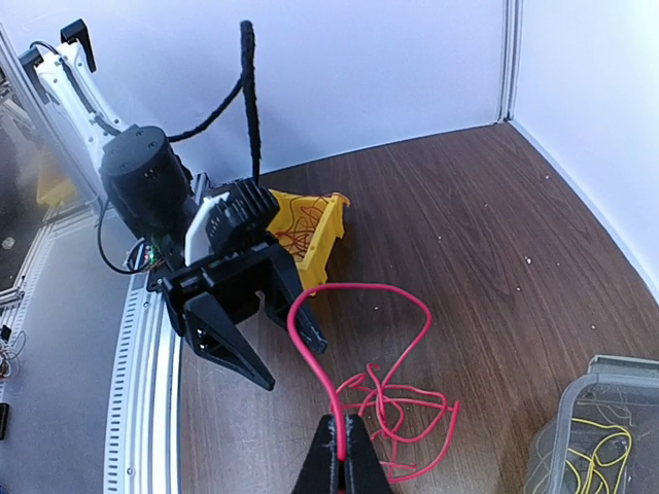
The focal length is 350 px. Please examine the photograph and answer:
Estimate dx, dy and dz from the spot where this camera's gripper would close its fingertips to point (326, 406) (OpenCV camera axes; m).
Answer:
(-0.011, 0.135, 0.290)

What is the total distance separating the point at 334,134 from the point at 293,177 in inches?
5.79

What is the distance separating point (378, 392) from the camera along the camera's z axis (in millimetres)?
378

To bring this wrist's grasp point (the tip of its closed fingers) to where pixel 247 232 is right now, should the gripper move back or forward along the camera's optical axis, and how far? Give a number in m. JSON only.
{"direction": "forward", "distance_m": 0.120}

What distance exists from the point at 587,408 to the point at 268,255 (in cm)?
33.1

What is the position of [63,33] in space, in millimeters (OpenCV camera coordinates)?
(-309, -241, 262)

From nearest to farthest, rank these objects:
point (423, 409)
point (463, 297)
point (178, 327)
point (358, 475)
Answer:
point (358, 475)
point (178, 327)
point (423, 409)
point (463, 297)

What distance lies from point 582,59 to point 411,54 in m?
0.334

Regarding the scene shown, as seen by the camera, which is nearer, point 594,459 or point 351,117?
point 594,459

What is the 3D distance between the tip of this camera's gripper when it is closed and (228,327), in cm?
14.6

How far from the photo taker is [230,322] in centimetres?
22.2

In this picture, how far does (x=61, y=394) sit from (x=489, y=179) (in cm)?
84.2

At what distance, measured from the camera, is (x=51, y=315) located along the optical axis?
1.788 ft

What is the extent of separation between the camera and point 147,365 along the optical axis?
1.469 ft

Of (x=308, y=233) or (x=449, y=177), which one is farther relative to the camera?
(x=449, y=177)

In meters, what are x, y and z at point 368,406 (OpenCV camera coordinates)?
(0.039, 0.186, 0.373)

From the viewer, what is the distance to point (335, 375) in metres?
0.407

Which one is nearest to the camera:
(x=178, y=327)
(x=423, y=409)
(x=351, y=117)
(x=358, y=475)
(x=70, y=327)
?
(x=358, y=475)

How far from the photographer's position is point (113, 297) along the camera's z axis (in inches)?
21.53

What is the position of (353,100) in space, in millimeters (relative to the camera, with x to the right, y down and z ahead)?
(40, -299, 681)

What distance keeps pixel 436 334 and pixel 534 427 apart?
0.172m

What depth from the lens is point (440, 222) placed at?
53.5 cm

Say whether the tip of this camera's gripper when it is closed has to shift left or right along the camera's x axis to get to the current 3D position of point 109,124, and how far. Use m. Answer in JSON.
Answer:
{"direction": "left", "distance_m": 0.234}

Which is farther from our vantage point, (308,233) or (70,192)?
(70,192)

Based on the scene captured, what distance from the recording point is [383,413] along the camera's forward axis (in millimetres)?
354

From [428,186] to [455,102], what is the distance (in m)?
0.275

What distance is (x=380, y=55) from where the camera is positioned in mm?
615
